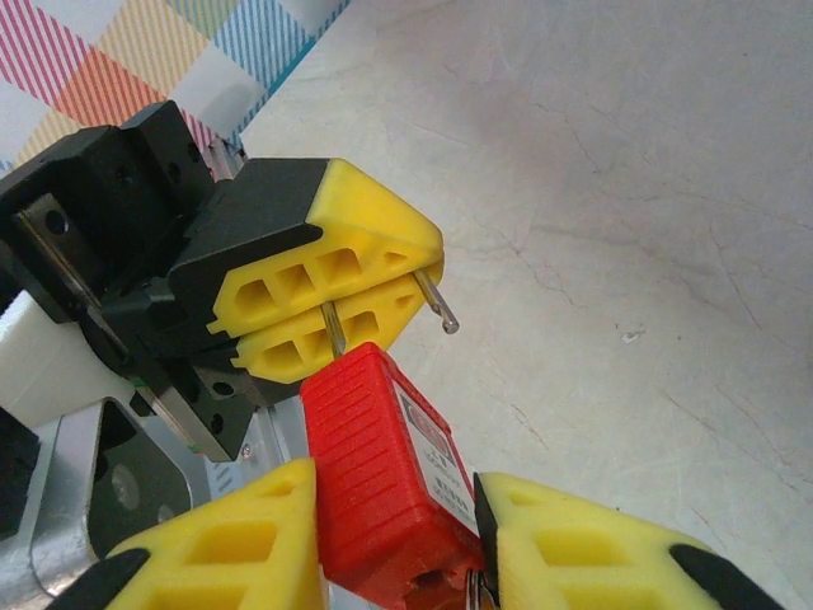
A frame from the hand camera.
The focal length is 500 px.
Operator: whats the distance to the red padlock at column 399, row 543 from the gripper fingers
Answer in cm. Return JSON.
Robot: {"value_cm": 1.9}
